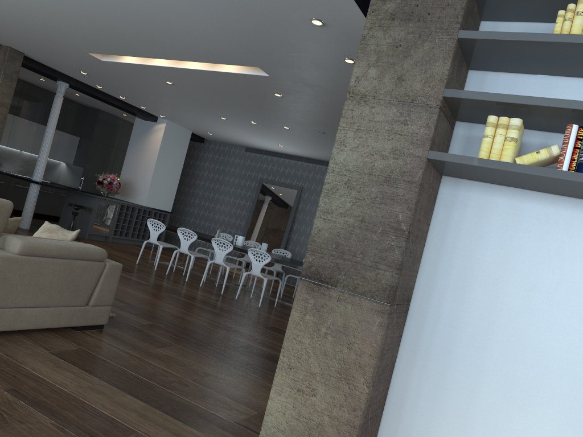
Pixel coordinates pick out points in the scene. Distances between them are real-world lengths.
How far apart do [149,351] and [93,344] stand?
44 cm

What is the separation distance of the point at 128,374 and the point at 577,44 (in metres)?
3.26

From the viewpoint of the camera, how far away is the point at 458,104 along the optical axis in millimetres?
2543

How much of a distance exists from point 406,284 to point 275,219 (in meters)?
9.39

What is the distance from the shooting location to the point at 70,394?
2919 millimetres

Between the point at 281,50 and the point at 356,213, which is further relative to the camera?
the point at 281,50

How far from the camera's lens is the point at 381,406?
2.73 meters

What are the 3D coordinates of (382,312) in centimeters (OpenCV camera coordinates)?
(44, 46, 246)

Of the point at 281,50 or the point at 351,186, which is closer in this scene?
the point at 351,186

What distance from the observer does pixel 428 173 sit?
2.56m

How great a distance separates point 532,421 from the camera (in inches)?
97.2

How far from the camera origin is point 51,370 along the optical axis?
10.5 feet

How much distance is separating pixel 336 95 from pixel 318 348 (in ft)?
14.1

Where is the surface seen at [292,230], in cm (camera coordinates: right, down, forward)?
(3, 29, 1185)

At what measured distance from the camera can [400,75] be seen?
2589 millimetres

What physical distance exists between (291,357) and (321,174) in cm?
925

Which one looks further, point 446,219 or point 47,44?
point 47,44

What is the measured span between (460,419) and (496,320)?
548mm

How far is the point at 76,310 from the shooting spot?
4.04 m

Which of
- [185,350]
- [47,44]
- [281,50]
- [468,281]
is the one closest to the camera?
[468,281]

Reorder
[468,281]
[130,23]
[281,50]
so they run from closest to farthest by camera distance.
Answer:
[468,281] → [281,50] → [130,23]

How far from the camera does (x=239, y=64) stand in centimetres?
602

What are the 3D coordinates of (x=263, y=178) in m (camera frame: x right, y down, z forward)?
(-0.68, -0.99, 12.40)
